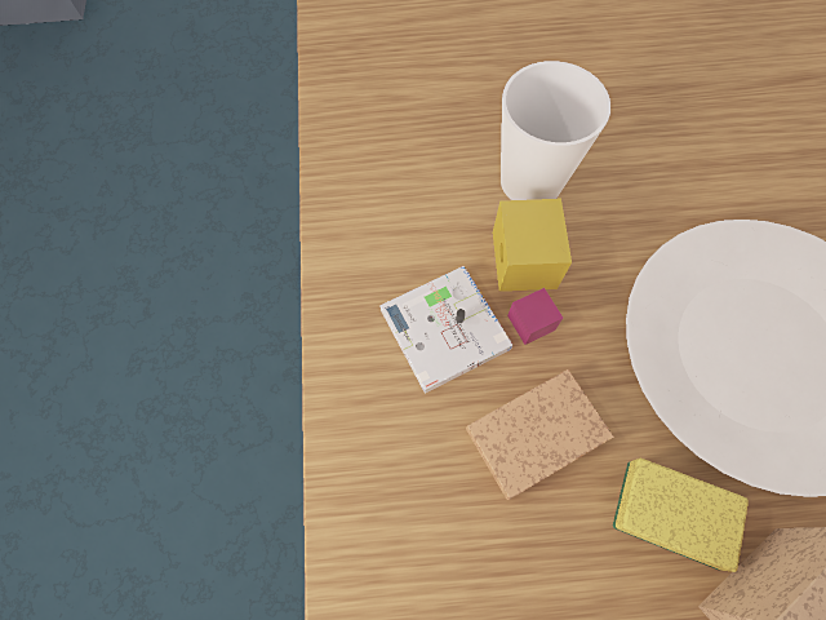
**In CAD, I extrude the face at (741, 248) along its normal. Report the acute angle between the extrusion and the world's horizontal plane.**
67 degrees

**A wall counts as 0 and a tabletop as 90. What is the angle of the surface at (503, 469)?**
89 degrees

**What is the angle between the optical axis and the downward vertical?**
22 degrees

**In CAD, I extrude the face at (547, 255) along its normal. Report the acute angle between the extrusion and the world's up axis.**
0 degrees

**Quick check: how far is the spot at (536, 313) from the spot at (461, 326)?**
67 mm

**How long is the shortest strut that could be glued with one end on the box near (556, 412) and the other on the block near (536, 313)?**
38 mm

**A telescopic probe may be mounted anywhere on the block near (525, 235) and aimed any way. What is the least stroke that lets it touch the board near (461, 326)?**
20 mm

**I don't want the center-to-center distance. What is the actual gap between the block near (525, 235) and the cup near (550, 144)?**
20 mm

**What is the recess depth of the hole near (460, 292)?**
3 mm

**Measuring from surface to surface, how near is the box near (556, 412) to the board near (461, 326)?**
42 mm

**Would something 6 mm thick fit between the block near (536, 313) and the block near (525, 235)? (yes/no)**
Yes

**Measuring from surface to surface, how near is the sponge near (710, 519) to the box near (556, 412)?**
23 mm

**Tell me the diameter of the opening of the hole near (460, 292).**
14 mm

